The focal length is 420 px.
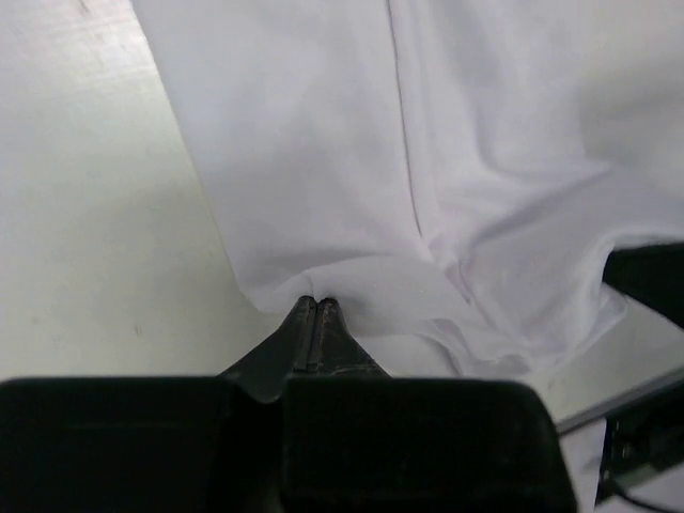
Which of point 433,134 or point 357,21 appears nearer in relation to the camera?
point 357,21

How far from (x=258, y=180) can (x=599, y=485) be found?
0.420m

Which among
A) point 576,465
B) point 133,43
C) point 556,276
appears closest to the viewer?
point 133,43

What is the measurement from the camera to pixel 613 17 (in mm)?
239

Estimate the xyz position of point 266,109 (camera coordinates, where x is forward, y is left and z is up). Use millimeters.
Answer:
(205, 33, 74)

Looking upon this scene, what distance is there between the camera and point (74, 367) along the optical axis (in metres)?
0.222

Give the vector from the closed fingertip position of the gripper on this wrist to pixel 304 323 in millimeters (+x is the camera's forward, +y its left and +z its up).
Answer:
(-35, 3, 0)

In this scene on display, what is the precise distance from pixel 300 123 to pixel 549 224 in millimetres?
142

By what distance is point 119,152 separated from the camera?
0.194 metres

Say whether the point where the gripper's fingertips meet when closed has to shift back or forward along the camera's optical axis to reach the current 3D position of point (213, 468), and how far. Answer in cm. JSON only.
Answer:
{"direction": "back", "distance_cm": 11.1}

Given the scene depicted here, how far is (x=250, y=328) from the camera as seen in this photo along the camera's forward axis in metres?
0.242

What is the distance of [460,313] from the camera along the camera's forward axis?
0.218 meters

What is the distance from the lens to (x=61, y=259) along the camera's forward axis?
20.3 cm

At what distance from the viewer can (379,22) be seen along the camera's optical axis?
0.202 metres

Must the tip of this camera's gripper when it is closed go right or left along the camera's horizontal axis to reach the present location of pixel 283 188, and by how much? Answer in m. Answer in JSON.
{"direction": "left", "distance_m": 0.021}

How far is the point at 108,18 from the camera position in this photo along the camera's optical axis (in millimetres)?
176

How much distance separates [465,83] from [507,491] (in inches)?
9.19

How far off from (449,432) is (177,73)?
203 mm

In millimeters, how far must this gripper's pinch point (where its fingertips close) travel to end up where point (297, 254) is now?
84

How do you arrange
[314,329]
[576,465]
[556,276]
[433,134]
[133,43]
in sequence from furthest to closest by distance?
1. [576,465]
2. [433,134]
3. [556,276]
4. [133,43]
5. [314,329]

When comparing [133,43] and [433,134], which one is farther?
[433,134]

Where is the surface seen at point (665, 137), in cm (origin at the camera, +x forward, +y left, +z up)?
(27.7, -22.2, 8.2)

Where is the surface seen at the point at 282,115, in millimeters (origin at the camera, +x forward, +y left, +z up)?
(208, 25, 72)

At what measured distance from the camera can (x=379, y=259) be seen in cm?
23.5

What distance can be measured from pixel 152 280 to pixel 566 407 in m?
0.331

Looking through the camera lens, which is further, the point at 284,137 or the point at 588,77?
the point at 588,77
